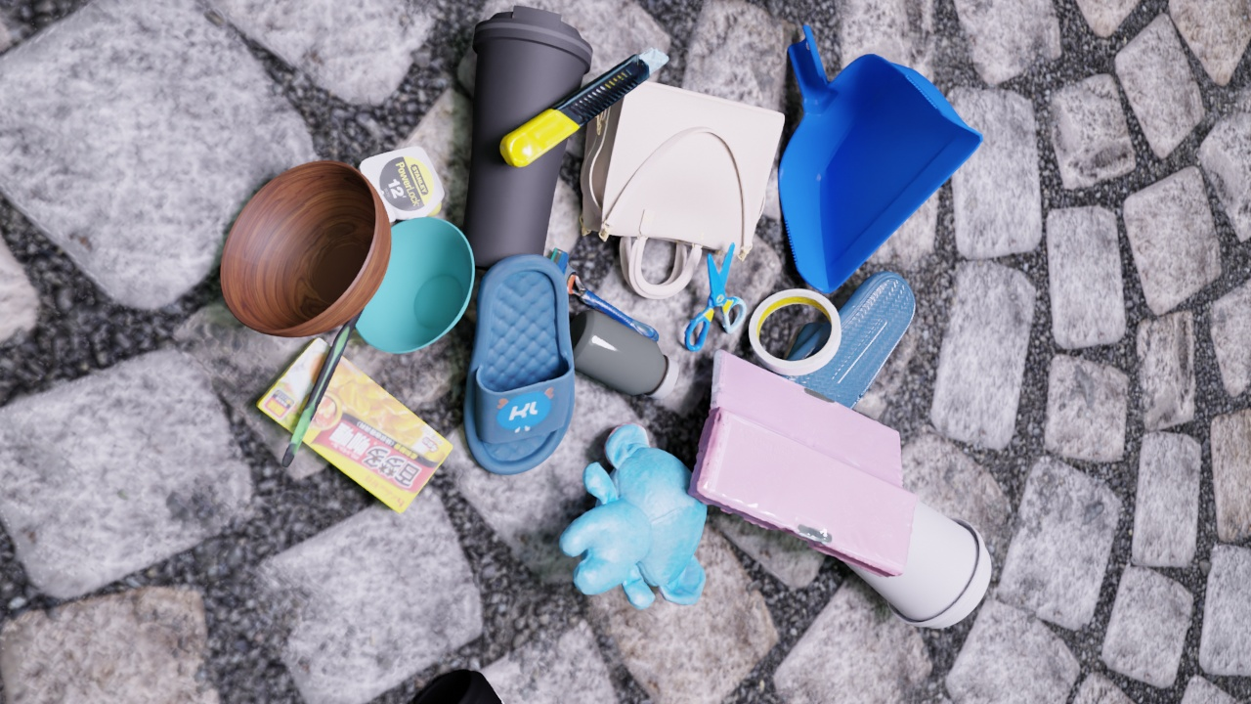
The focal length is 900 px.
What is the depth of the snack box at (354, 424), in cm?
76.6
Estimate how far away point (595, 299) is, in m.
0.864
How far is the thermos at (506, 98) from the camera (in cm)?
79.6
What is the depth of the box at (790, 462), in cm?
87.7
